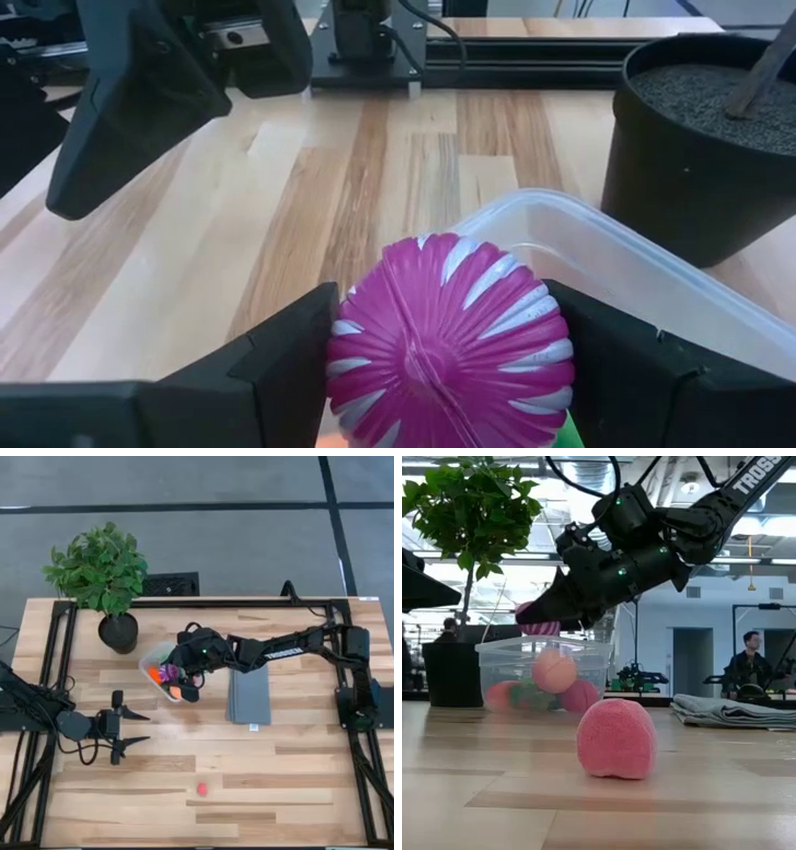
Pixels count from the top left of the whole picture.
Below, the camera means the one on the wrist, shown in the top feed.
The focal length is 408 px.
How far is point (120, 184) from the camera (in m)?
0.150
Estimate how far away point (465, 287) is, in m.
0.080
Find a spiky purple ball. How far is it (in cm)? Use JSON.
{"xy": [449, 343], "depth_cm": 7.6}
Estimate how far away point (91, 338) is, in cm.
22.6
